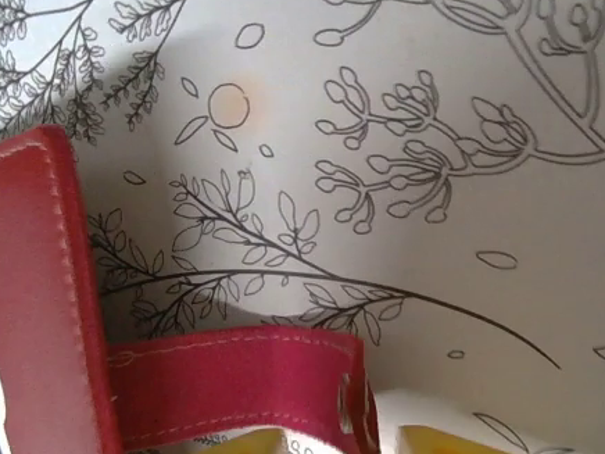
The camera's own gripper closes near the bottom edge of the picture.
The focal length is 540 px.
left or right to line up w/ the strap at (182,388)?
left

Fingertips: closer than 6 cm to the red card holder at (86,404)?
yes

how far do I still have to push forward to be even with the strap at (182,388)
2.1 cm

